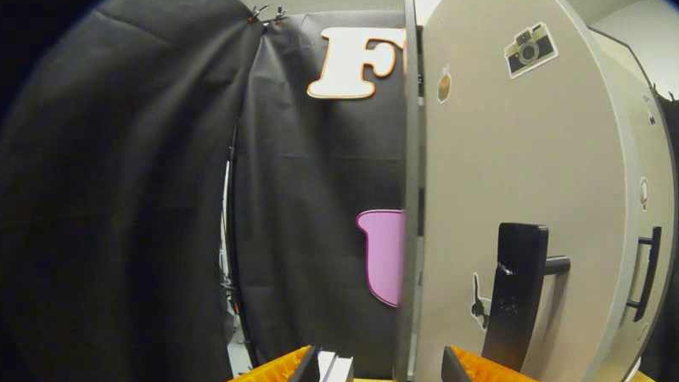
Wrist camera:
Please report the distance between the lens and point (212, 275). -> The camera is 58.5 centimeters from point (212, 275).
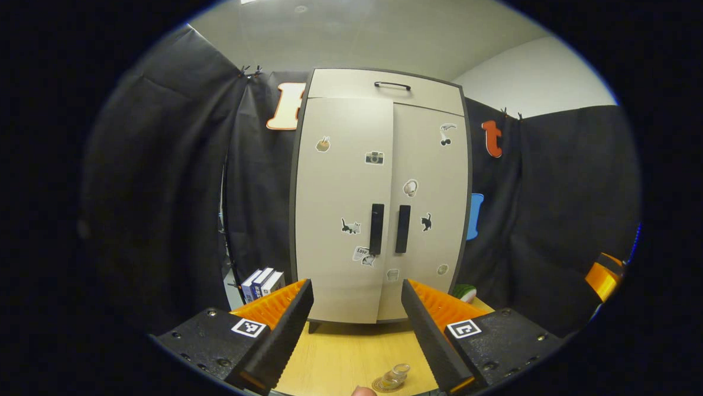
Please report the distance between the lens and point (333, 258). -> The camera is 46.2 centimeters from point (333, 258).
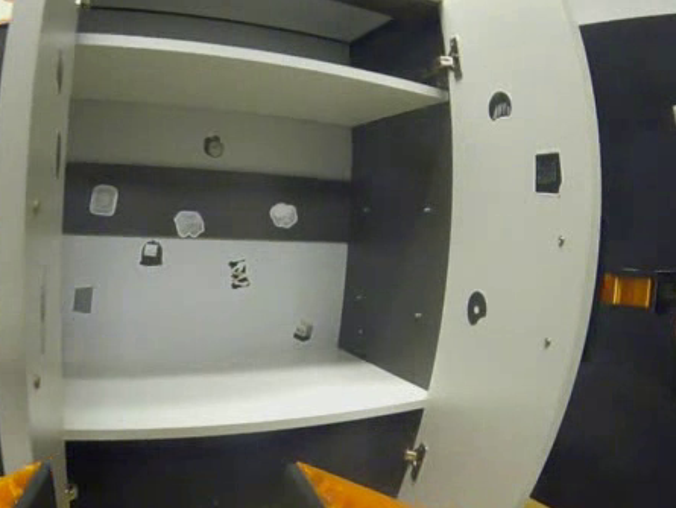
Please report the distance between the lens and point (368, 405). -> The camera is 56.8 centimeters from point (368, 405).
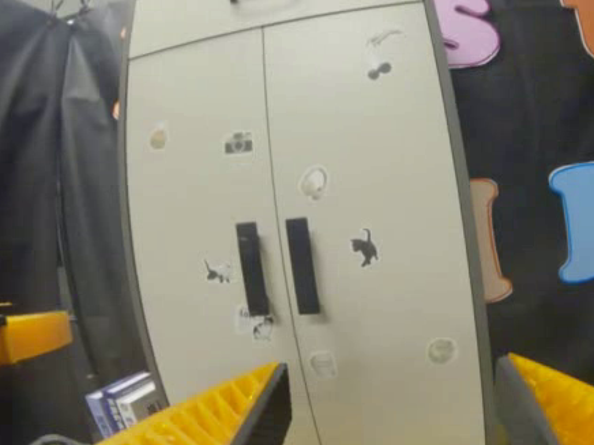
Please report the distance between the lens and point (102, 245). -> The camera is 102.4 centimeters from point (102, 245).
